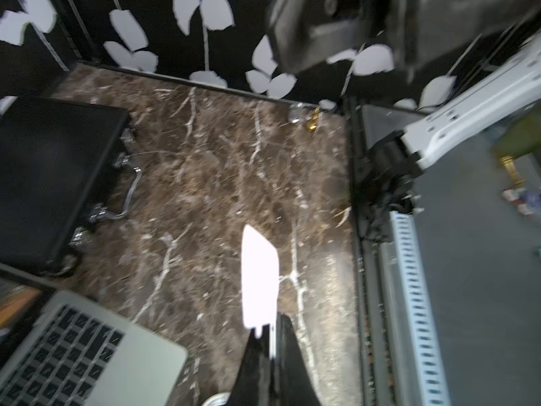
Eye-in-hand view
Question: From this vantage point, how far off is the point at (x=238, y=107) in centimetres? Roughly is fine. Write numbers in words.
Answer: Fifty-eight centimetres.

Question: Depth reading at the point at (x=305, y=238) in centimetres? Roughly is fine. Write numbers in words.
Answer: Forty-four centimetres.

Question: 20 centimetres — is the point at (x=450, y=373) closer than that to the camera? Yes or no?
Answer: No.

